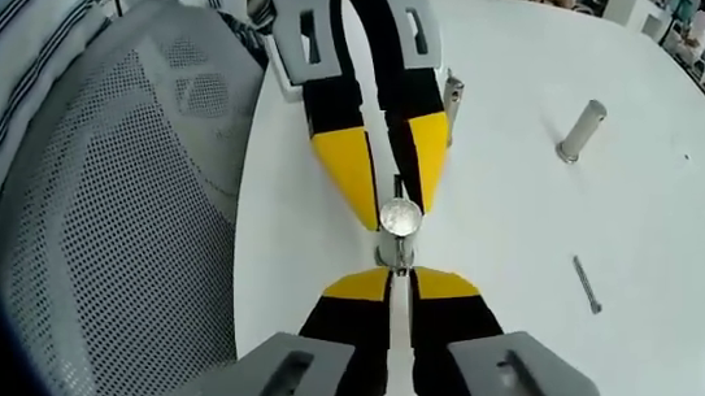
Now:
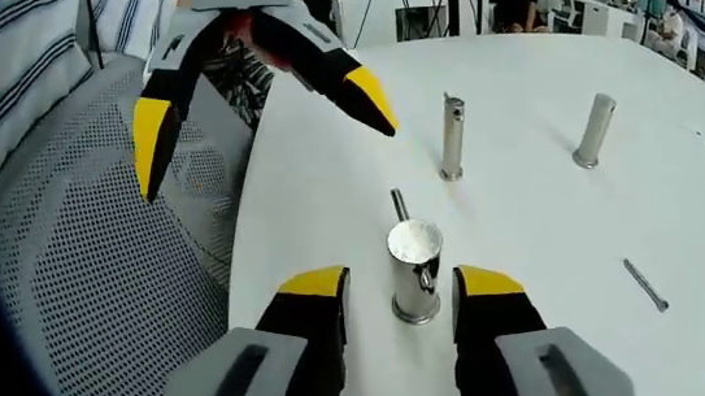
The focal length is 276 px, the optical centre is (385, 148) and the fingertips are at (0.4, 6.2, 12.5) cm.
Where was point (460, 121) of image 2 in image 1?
[456, 102]
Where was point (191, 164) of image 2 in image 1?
[194, 89]
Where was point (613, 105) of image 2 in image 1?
[603, 115]
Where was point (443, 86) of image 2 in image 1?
[450, 52]
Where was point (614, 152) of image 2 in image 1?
[598, 152]
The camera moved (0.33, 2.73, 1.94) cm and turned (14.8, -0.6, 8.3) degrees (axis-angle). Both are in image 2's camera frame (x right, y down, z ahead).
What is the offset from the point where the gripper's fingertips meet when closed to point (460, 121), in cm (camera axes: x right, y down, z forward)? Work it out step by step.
Same point in image 1: (456, 102)
Lens distortion: small
Corrected for the turn = (456, 102) rotated by (-14.8, 0.6, -8.3) degrees = (456, 164)
Parallax in y = 164 - 121 = 43 px
Pixels from centre = 164 - 148 = 16 px
Depth = (focal length × move down - pixels from centre × move ahead) / parallax = (276 × 2.73 - 16 × 1.94) / 43 = (753.48 - 31.04) / 43 = 722.44 / 43 = 16.8 cm
Right of the camera = (x - centre x) × depth / focal length = (460 - 385) × 16.8 / 276 = 4.6 cm
Down from the camera = (y - centre y) × depth / focal length = (121 - 148) × 16.8 / 276 = -1.6 cm
From the fingertips = (right, down, depth) - fingertips = (4.6, -1.6, 16.8) - (0.4, 6.2, 12.5) = (4.2, -7.8, 4.3) cm
Is that point where the fingertips would close? no
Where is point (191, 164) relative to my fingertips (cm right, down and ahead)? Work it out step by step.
Same point in image 1: (194, 89)
Lens distortion: too large to triangulate
Estimated depth ≈ 20.6 cm
Right of the camera ≈ -17.7 cm
Down from the camera ≈ 1.4 cm
From the fingertips = (right, down, depth) - fingertips = (-17.7, 1.4, 20.6) - (0.4, 6.2, 12.5) = (-18.1, -4.8, 8.1) cm
Is that point where the fingertips would close? no
